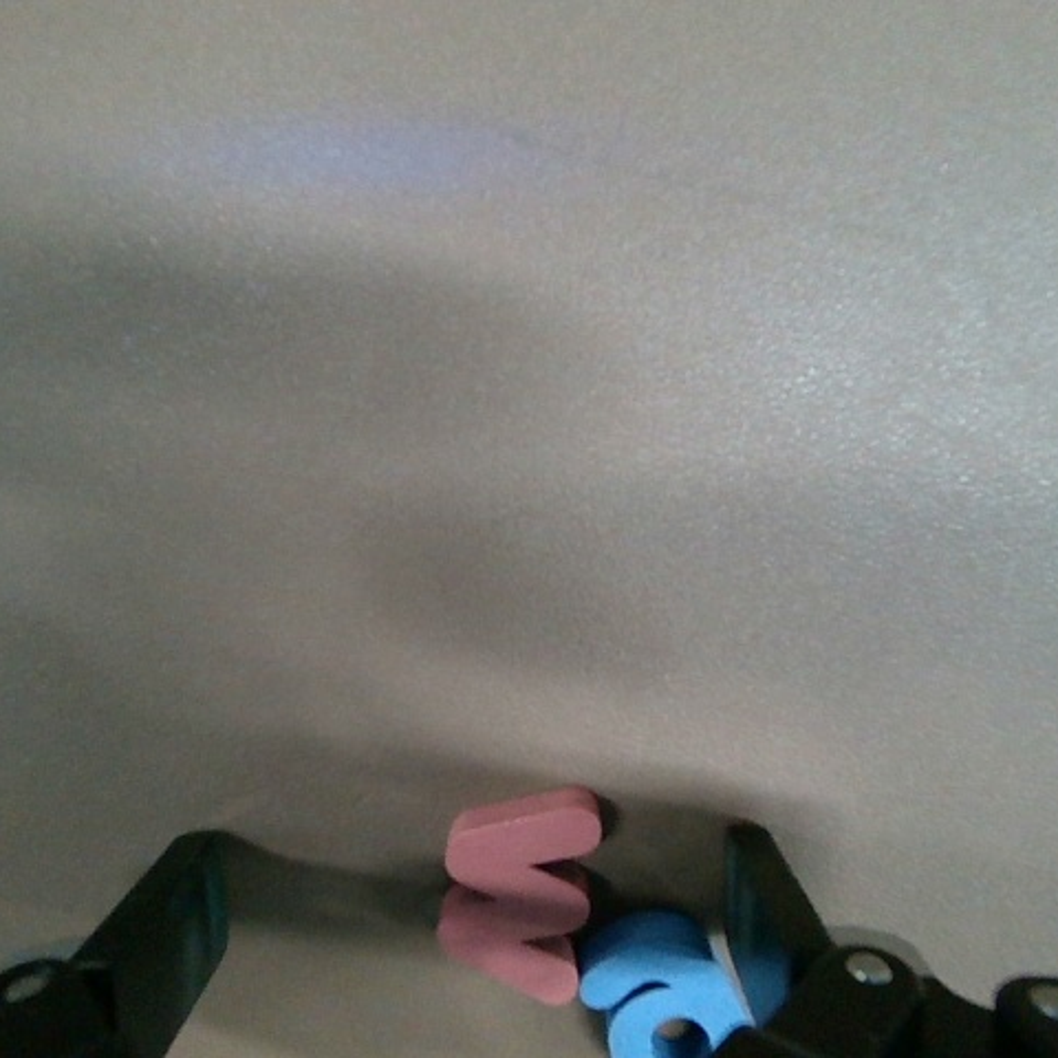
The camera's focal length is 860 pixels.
Operator: Is the red letter at <525, 889> narrow enough for the fingers, given they open to 1.3 centimeters?
Robot: No
Operator: Could you work out how the blue letter at <668, 990> must move to reach the red letter at <525, 889>, in terms of the camera's left/right, up/down and forward/back? In centimeters, please. Use signs: + is left and up and forward.
Robot: 2.3, 1.7, 0.0
